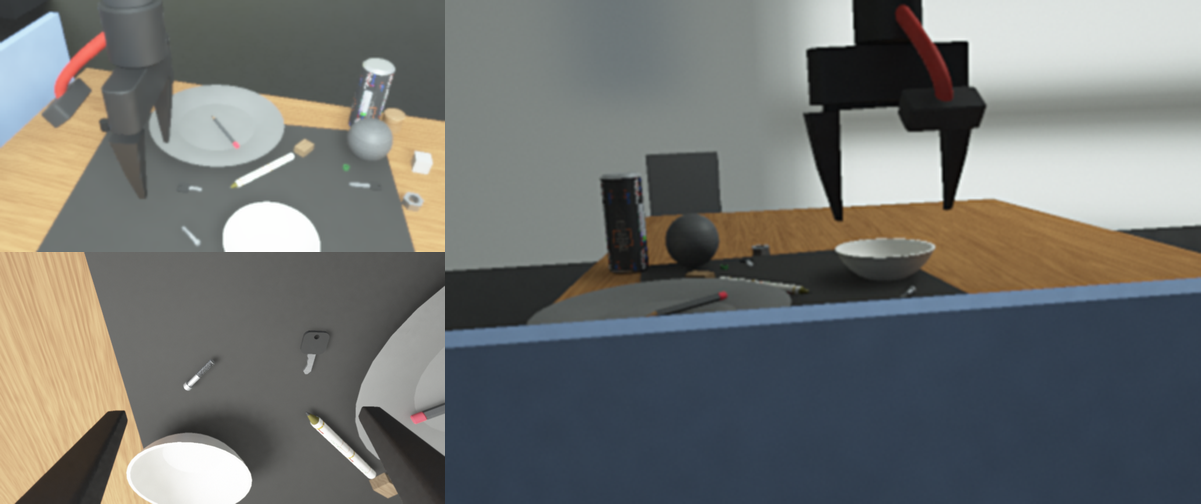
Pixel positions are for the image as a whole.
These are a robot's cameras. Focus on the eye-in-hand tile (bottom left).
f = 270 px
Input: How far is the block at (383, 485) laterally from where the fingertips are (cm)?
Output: 17.6 cm to the right
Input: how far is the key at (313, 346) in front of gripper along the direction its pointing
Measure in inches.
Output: 3.7 in
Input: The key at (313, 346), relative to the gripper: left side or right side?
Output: Right
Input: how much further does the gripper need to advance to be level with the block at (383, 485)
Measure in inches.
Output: 3.5 in
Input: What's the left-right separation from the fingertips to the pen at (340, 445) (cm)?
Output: 11.0 cm to the right
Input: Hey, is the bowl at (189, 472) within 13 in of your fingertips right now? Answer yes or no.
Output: Yes
